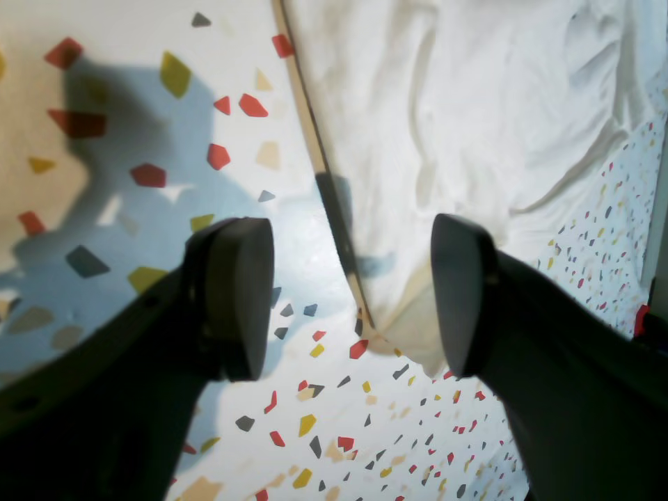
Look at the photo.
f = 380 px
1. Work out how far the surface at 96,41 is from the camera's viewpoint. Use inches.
~4.5in.
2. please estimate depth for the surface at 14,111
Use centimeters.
~11.0cm.
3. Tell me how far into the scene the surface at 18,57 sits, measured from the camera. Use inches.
~4.2in.
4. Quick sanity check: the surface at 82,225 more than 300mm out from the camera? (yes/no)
No.
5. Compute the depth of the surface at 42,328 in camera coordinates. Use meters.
~0.129m.
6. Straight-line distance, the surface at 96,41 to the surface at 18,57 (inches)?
~0.8in.
